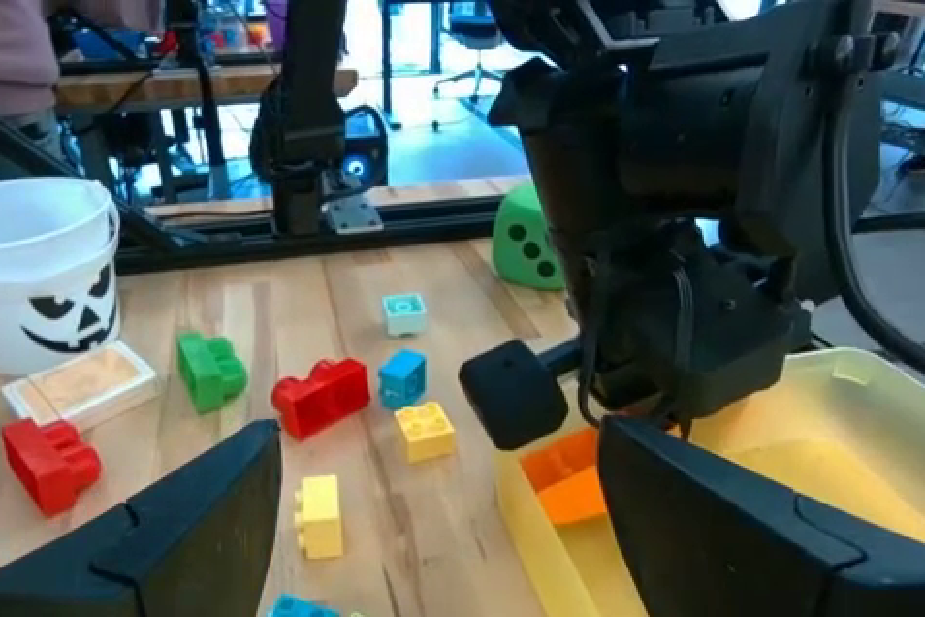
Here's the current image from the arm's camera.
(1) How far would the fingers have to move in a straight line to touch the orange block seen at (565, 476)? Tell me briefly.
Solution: I estimate 0.262 m.
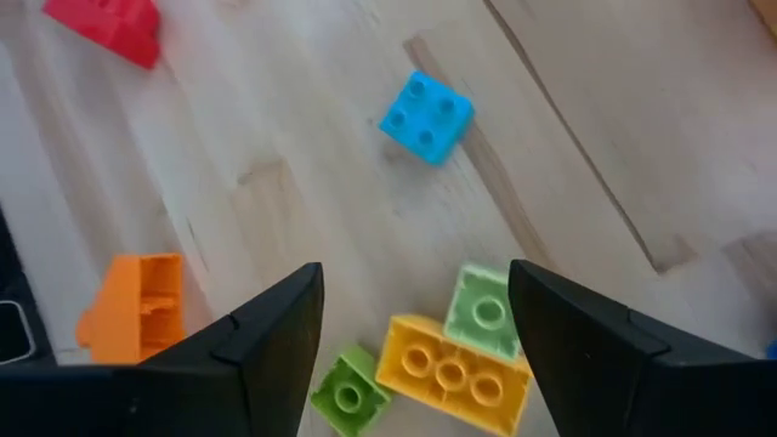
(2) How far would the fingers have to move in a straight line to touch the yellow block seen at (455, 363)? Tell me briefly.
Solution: I estimate 0.080 m.
